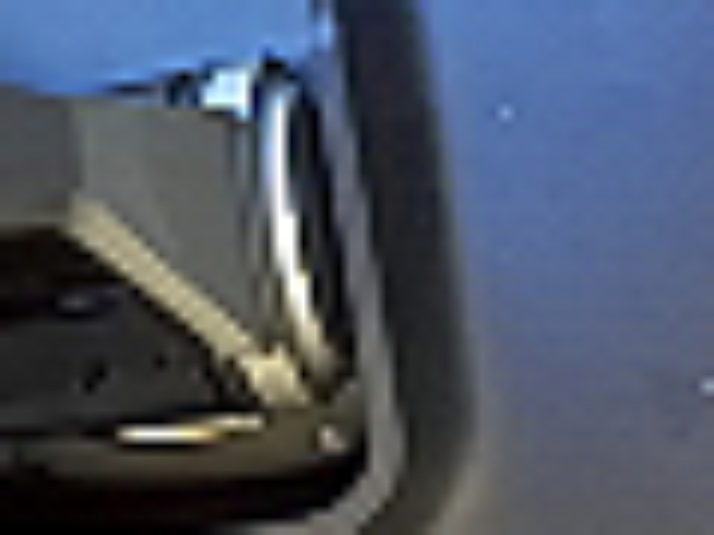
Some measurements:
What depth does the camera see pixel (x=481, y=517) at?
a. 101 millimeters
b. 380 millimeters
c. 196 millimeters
b.
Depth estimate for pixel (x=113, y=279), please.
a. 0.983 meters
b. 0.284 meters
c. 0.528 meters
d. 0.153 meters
b.
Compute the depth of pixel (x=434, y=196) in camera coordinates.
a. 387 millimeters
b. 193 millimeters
a.
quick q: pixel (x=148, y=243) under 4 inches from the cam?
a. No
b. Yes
a.
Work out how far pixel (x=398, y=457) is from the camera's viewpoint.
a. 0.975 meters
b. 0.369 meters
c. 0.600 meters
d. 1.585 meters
b.
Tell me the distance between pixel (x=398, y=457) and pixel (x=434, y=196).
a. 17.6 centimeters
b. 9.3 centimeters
b.
